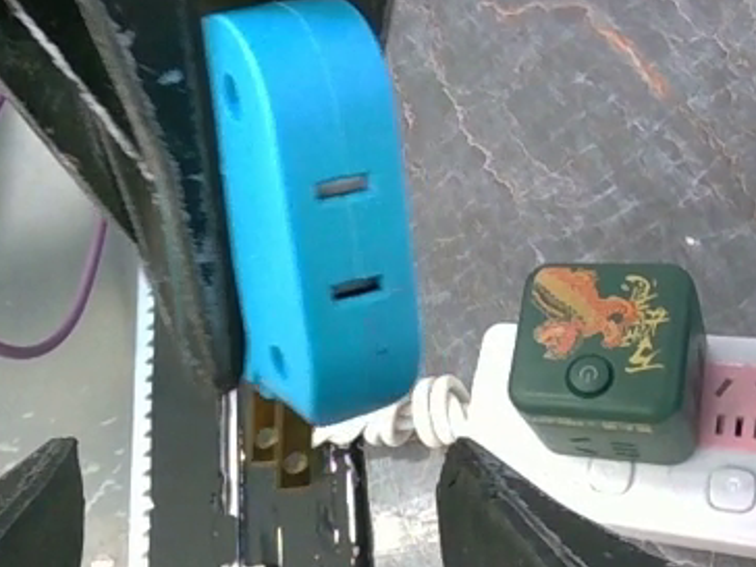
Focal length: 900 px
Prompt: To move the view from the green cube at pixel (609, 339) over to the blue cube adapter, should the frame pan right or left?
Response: Left

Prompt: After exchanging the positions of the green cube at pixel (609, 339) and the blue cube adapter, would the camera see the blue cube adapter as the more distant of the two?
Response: Yes

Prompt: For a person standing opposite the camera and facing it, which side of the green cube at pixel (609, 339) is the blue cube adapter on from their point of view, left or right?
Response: Right

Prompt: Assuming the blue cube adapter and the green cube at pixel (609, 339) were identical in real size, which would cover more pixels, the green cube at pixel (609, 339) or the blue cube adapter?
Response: The blue cube adapter

